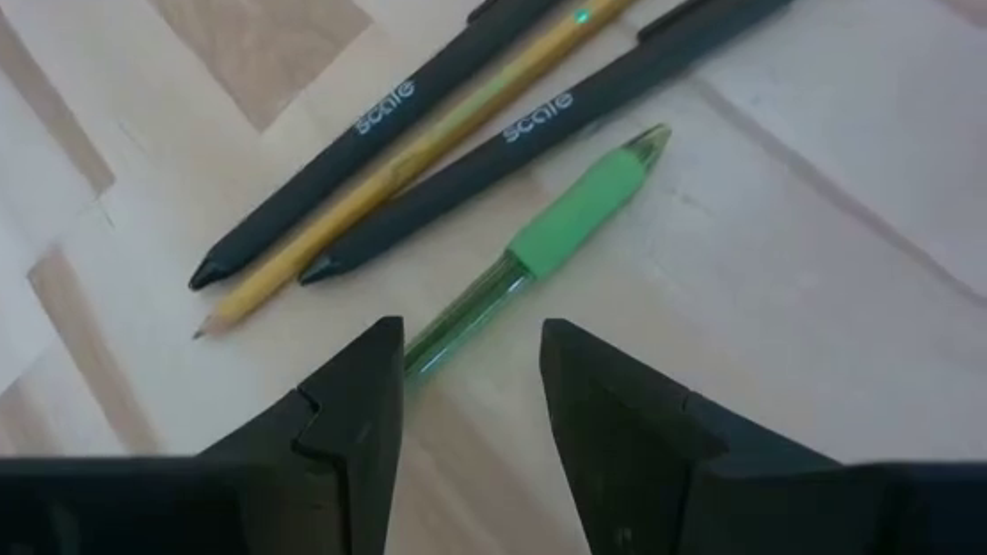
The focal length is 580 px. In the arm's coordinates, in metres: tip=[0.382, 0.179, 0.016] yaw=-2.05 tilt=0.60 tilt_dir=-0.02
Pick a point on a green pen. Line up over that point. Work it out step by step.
Green pen: at (553, 235)
Going straight down, the gripper lands at: (501, 340)
Gap right in the picture ≈ 0.013 m
Gap up in the picture ≈ 0.024 m
Picture right, in the arm's axes = (cos(yaw), sin(yaw)) = (cos(-2.05), sin(-2.05)) = (-0.461, -0.887)
Picture up, in the arm's axes = (-sin(yaw), cos(yaw)) = (0.887, -0.461)
Move = gap right × picture right + gap up × picture up = 0.013 × (-0.461, -0.887) + 0.024 × (0.887, -0.461) = (0.015, -0.023) m
Target = tip + move = (0.382, 0.179) + (0.015, -0.023) = (0.397, 0.156) m
Length of the move = √(0.015² + (-0.023)²) = 0.027 m
Lined up before moving (within 0.02 m)? 0.027 ≥ 0.02, so no
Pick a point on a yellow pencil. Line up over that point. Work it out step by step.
Yellow pencil: at (237, 308)
Going straight down, the gripper lands at: (501, 340)
Gap right in the picture ≈ -0.071 m
Gap up in the picture ≈ 0.008 m
Picture right, in the arm's axes = (cos(yaw), sin(yaw)) = (cos(-2.05), sin(-2.05)) = (-0.461, -0.887)
Picture up, in the arm's axes = (-sin(yaw), cos(yaw)) = (0.887, -0.461)
Move = gap right × picture right + gap up × picture up = -0.071 × (-0.461, -0.887) + 0.008 × (0.887, -0.461) = (0.040, 0.059) m
Target = tip + move = (0.382, 0.179) + (0.040, 0.059) = (0.422, 0.238) m
Length of the move = √(0.040² + 0.059²) = 0.071 m
Lined up before moving (within 0.02 m)? 0.071 ≥ 0.02, so no
